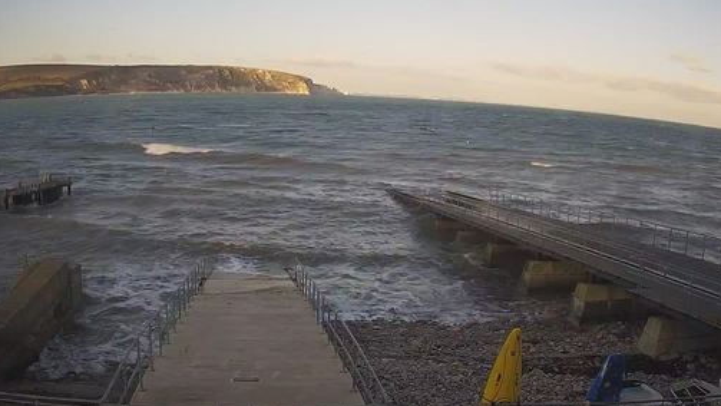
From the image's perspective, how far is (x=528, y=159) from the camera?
250 ft

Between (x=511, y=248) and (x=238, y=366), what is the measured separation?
18002 mm

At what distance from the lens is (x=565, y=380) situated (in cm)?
1463

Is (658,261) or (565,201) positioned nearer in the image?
(658,261)

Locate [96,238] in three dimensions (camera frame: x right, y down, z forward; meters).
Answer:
(-13.53, 1.85, 29.63)

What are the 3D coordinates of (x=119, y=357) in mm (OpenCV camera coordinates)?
(-6748, 4343, 16065)

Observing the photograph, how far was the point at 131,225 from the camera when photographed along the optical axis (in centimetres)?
3255

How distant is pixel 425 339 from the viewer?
17.6 meters

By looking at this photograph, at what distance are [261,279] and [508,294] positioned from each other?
10126 mm

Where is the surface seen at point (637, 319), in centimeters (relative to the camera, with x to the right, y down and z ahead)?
(909, 382, 1886)

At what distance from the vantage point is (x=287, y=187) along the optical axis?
47492 mm

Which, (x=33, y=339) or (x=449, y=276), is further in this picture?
(x=449, y=276)

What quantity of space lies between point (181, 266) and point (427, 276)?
35.8ft

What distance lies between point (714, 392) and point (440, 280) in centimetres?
1409

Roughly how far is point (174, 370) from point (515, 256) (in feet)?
62.4

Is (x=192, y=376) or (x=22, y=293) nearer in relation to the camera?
(x=192, y=376)

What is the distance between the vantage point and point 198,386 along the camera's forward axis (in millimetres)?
9586

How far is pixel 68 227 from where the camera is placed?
31837 mm

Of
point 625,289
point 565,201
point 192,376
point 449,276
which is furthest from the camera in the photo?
point 565,201

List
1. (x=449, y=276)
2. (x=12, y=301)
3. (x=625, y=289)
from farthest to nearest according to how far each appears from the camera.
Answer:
(x=449, y=276)
(x=625, y=289)
(x=12, y=301)

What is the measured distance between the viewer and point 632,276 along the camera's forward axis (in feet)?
60.0

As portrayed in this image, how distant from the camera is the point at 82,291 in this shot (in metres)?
20.3

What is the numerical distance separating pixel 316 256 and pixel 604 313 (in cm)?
1348
